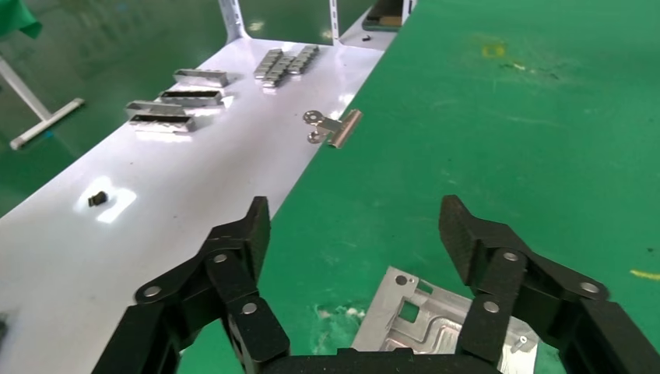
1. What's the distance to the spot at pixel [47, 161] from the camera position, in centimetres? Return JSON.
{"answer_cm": 180.7}
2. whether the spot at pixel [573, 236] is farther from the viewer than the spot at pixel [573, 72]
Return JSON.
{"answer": false}
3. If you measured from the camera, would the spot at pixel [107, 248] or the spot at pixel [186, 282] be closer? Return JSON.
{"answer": "spot at pixel [186, 282]"}
